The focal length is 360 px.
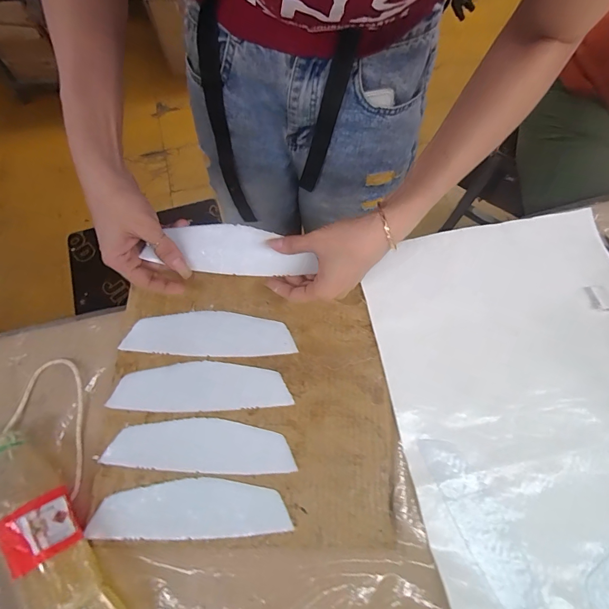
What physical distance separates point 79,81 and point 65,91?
15 mm

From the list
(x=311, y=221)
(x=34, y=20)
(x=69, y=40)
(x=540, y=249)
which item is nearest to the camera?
(x=69, y=40)

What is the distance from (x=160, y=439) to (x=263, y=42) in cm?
42.8

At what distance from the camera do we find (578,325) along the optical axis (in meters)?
0.397

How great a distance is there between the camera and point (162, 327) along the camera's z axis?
386 mm

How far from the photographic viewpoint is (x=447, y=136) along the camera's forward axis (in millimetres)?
317

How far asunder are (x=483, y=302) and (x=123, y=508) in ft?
1.414

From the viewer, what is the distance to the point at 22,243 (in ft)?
4.315

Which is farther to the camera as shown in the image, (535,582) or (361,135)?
(361,135)

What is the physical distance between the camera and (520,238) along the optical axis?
0.441 metres

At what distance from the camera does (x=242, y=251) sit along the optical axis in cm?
37.4

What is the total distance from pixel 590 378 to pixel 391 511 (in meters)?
0.254

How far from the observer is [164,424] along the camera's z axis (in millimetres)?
356

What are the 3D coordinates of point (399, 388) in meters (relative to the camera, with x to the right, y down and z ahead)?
(0.099, 0.088, 0.372)

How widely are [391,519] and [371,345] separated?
167 millimetres

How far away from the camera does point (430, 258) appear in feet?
1.407

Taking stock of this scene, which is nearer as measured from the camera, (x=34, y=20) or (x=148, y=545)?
(x=148, y=545)

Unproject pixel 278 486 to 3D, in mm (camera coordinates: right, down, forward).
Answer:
(-25, 175, 342)

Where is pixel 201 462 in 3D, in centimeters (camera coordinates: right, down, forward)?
(-10.1, 15.4, 34.7)

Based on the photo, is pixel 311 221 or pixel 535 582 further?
pixel 311 221

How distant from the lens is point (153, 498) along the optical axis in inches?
13.17

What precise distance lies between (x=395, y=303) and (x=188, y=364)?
23.7cm

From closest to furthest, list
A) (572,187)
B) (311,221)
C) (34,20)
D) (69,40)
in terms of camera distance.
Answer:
1. (69,40)
2. (311,221)
3. (572,187)
4. (34,20)
